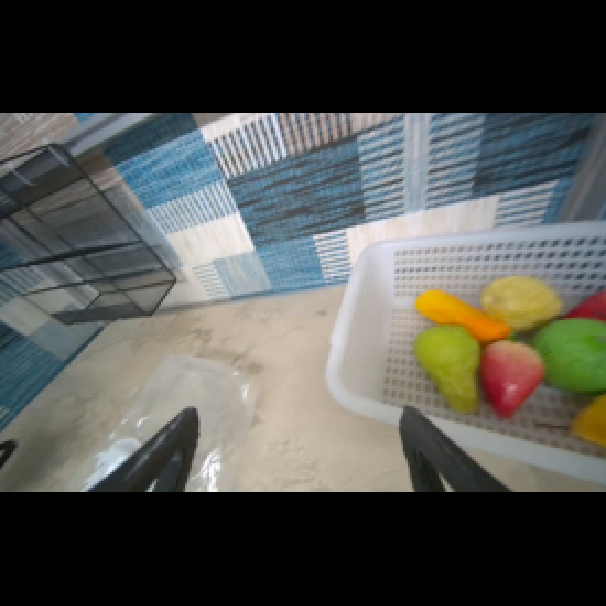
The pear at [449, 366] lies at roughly 23.3 centimeters from the camera.
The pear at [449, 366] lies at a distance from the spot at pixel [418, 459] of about 19.0 centimeters.
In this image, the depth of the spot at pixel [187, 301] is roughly 64.7 centimeters.
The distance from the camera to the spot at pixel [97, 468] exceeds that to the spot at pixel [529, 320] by 8.9 centimeters.
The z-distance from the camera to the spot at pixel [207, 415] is 34.8 centimeters.
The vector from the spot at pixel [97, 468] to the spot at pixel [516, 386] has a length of 57.7 centimeters.
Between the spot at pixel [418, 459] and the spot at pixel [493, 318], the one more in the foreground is the spot at pixel [418, 459].
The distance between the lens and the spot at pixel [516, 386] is 20.5 centimeters.
